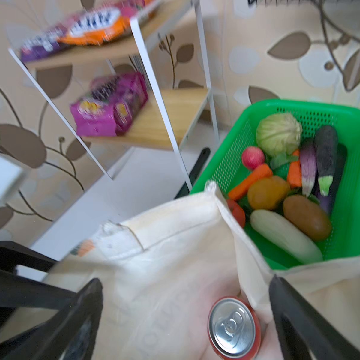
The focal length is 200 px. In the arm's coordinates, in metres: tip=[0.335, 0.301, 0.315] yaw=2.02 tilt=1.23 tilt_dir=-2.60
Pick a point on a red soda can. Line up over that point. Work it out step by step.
Red soda can: at (234, 327)
Going straight down, the gripper lands at: (225, 340)
Error right in the image ≈ 0.012 m
Error up in the image ≈ 0.010 m
Image right, in the arm's axes = (cos(yaw), sin(yaw)) = (cos(2.02), sin(2.02)) = (-0.434, 0.901)
Image up, in the arm's axes = (-sin(yaw), cos(yaw)) = (-0.901, -0.434)
Move = error right × image right + error up × image up = 0.012 × (-0.434, 0.901) + 0.010 × (-0.901, -0.434) = (-0.014, 0.006) m
New position = tip + move = (0.335, 0.301) + (-0.014, 0.006) = (0.321, 0.307) m
Length of the move = √((-0.014)² + 0.006²) = 0.015 m
Already lined up (within 0.02 m)? 0.015 < 0.02, so yes
